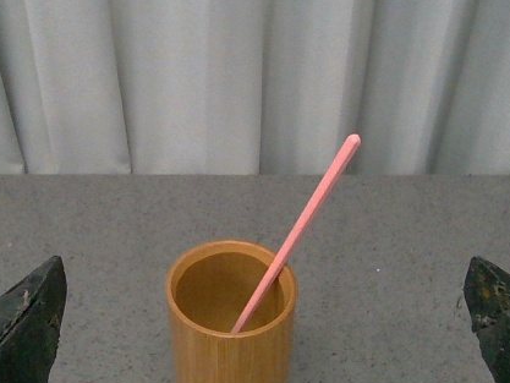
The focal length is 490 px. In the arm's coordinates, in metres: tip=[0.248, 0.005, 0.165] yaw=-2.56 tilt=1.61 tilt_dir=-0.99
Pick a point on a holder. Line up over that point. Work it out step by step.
Holder: at (232, 381)
Where the gripper would land: below the image
Offset right in the image: about -0.004 m
Offset up in the image: about 0.114 m
Image right, in the arm's axes = (cos(yaw), sin(yaw)) = (cos(-2.56), sin(-2.56)) = (-0.836, -0.549)
Image up, in the arm's axes = (-sin(yaw), cos(yaw)) = (0.549, -0.836)
Move = offset right * image right + offset up * image up = -0.004 * (-0.836, -0.549) + 0.114 * (0.549, -0.836) = (0.066, -0.093) m
Target = tip + move = (0.248, 0.005) + (0.066, -0.093) = (0.314, -0.088) m
Length of the move = sqrt(0.066^2 + (-0.093)^2) = 0.114 m
Already lined up (within 0.02 m)? 0.114 >= 0.02, so no
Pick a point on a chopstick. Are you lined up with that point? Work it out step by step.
Chopstick: at (295, 234)
Where the gripper would land: below the image
Offset right in the image: about 0.037 m
Offset up in the image: about 0.168 m
Image right, in the arm's axes = (cos(yaw), sin(yaw)) = (cos(-2.56), sin(-2.56)) = (-0.836, -0.549)
Image up, in the arm's axes = (-sin(yaw), cos(yaw)) = (0.549, -0.836)
Move = offset right * image right + offset up * image up = 0.037 * (-0.836, -0.549) + 0.168 * (0.549, -0.836) = (0.061, -0.161) m
Target = tip + move = (0.248, 0.005) + (0.061, -0.161) = (0.309, -0.156) m
Length of the move = sqrt(0.061^2 + (-0.161)^2) = 0.172 m
Lined up (within 0.02 m)? 0.172 >= 0.02, so no
